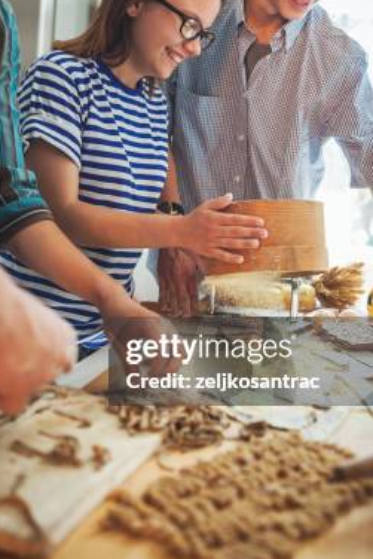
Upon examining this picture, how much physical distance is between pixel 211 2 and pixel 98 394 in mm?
835

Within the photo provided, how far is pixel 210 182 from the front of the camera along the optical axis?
173 cm

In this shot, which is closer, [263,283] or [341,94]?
[263,283]

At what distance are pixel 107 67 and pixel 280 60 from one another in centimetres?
57

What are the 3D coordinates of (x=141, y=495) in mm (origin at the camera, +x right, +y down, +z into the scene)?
(-42, 200, 637)

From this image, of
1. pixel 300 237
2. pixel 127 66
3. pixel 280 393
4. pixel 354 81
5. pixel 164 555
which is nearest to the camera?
pixel 164 555

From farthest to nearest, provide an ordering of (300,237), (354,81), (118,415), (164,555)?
1. (354,81)
2. (300,237)
3. (118,415)
4. (164,555)

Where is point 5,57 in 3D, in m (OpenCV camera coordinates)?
(-0.26, -0.32, 0.92)

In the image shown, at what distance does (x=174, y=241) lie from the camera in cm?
116

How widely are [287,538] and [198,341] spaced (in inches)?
16.2

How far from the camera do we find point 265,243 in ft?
3.62

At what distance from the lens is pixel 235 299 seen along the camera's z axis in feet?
3.84

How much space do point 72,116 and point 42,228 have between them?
346 mm

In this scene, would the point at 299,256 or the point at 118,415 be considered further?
the point at 299,256

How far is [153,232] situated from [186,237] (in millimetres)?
90

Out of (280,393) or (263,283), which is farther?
(263,283)

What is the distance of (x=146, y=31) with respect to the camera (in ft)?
4.24

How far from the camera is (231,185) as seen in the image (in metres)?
1.74

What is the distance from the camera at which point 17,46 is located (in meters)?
0.98

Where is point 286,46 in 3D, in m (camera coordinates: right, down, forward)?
(0.26, -0.62, 1.69)

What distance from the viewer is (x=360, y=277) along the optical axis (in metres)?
1.46

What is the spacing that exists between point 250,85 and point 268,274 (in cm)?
74

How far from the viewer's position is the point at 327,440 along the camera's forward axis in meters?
0.81
